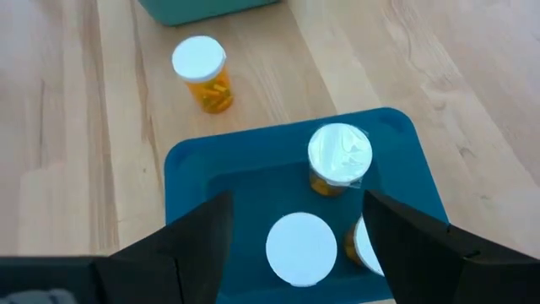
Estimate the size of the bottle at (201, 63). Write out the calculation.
Real size ≈ 7.3 cm
Endpoints: (185, 40), (230, 104)
Apparent size = √((230 - 185)² + (104 - 40)²) = 78 px
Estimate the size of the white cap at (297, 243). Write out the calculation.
Real size ≈ 4.3 cm
Endpoints: (278, 221), (325, 276)
Apparent size = √((325 - 278)² + (276 - 221)²) = 72 px
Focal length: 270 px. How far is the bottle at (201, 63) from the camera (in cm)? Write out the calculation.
Distance = focal length × real size / apparent size = 270 × 7.3 / 78 = 25.3 cm
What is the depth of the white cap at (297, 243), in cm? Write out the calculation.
Distance = focal length × real size / apparent size = 270 × 4.3 / 72 = 16.1 cm
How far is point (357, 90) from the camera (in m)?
0.285
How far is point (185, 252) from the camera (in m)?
0.062
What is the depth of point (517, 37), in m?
0.295
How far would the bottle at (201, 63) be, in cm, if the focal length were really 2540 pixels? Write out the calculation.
Distance = focal length × real size / apparent size = 2540 × 7.3 / 78 = 237.7 cm
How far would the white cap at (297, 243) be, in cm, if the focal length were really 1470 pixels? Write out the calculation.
Distance = focal length × real size / apparent size = 1470 × 4.3 / 72 = 87.8 cm
